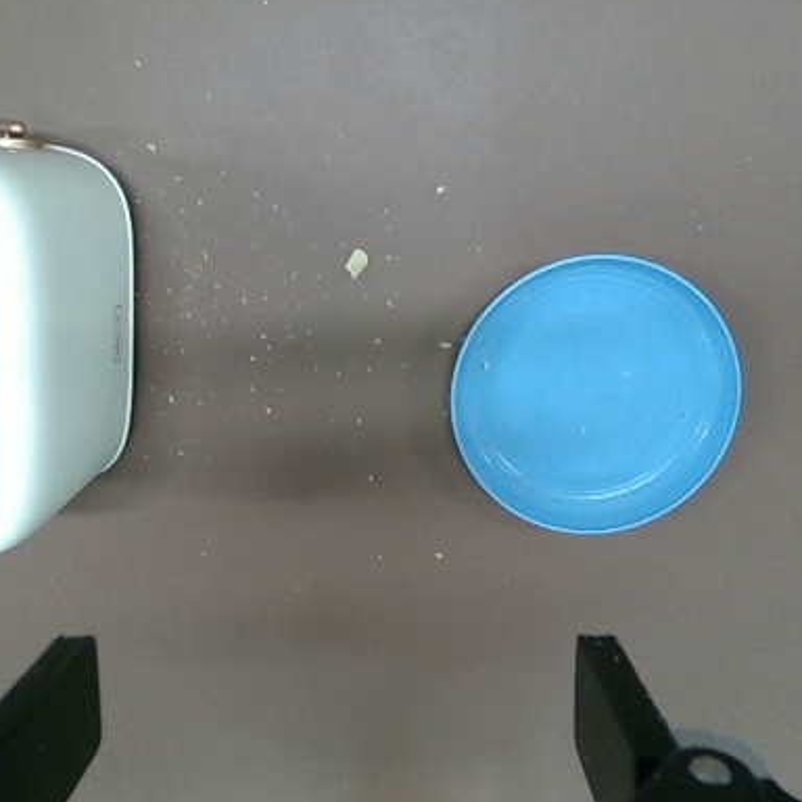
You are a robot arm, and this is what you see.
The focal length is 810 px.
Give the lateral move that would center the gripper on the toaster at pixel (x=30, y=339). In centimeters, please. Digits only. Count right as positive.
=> -17.6
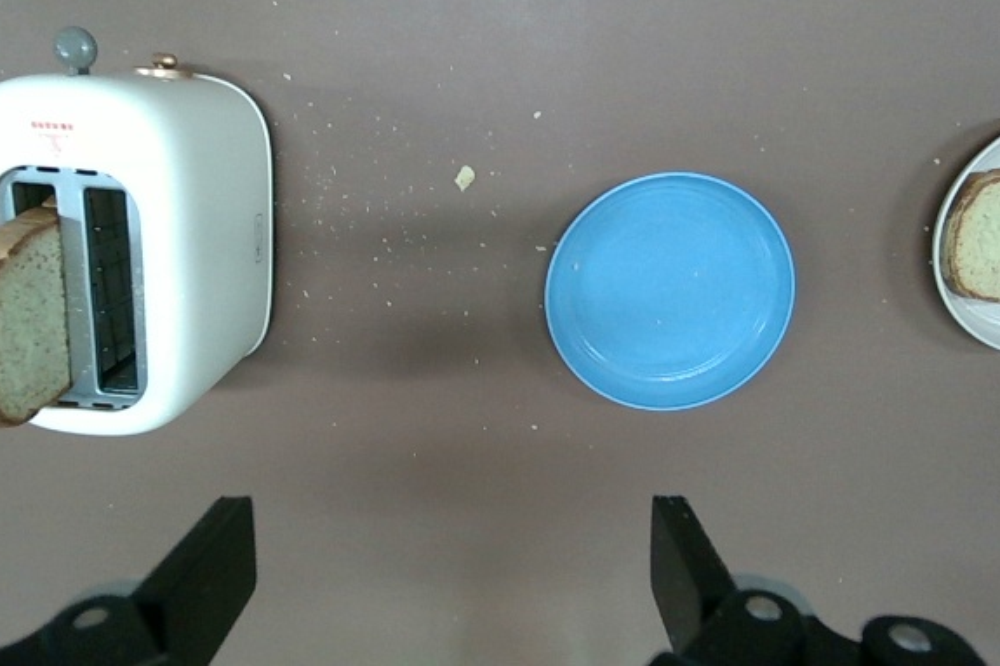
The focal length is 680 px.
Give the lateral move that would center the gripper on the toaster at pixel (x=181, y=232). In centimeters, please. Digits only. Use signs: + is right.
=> -17.7
